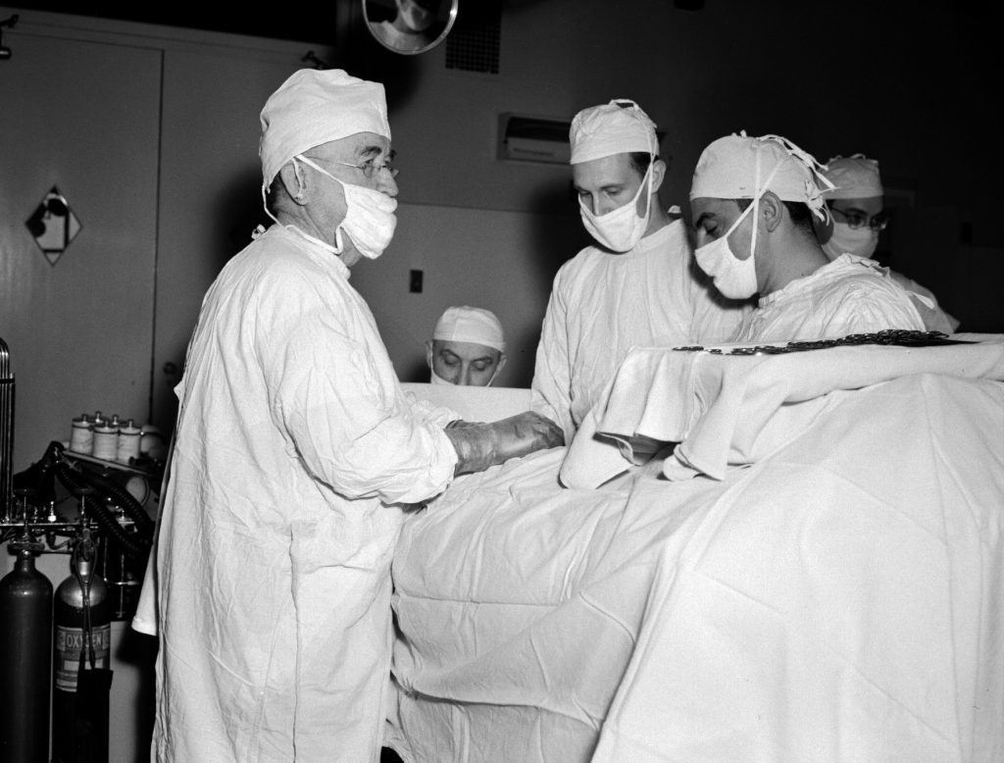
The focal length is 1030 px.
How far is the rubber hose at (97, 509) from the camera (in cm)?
282.8
